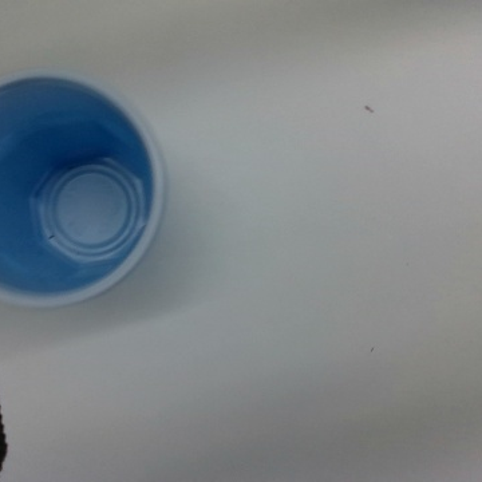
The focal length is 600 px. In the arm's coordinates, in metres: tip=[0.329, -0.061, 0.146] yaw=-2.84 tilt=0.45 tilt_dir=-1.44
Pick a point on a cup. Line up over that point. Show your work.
Cup: at (47, 173)
Where the gripper would land: (218, 347)
Offset right in the image ≈ -0.071 m
Offset up in the image ≈ 0.074 m
Image right, in the arm's axes = (cos(yaw), sin(yaw)) = (cos(-2.84), sin(-2.84)) = (-0.955, -0.297)
Image up, in the arm's axes = (-sin(yaw), cos(yaw)) = (0.297, -0.955)
Move = offset right × image right + offset up × image up = -0.071 × (-0.955, -0.297) + 0.074 × (0.297, -0.955) = (0.090, -0.050) m
Target = tip + move = (0.329, -0.061) + (0.090, -0.050) = (0.419, -0.111) m
Length of the move = √(0.090² + (-0.050)²) = 0.103 m
Already lined up (within 0.02 m)? 0.103 ≥ 0.02, so no
